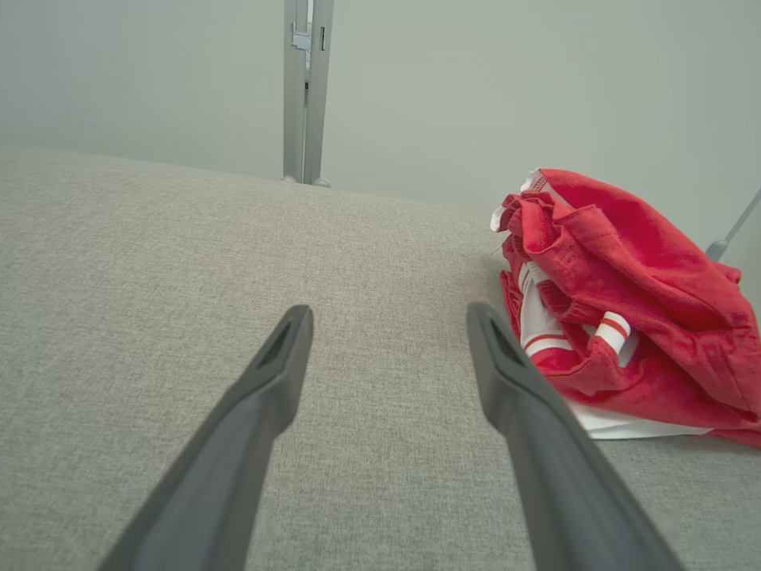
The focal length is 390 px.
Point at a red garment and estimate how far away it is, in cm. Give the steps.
Location: (624, 264)
Edges: (599, 407), (708, 257)
Size in the image = sqrt((708 - 599)**2 + (407 - 257)**2) = 185 px
True size ~ 9.7 cm
Distance from the camera = focal length * true size / size in the image = 390 * 9.7 / 185 = 20.4 cm
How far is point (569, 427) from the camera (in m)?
0.072
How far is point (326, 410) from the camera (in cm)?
20.4
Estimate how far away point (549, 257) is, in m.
0.207
